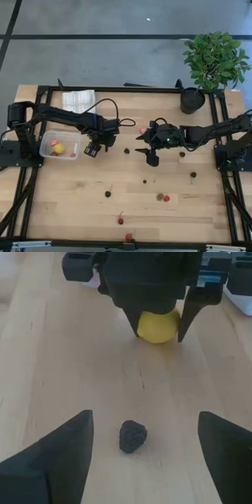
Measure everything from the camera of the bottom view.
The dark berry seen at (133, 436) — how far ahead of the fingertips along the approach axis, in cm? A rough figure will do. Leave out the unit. 8
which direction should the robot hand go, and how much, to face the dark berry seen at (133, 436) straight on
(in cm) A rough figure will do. left: 0, down: 6
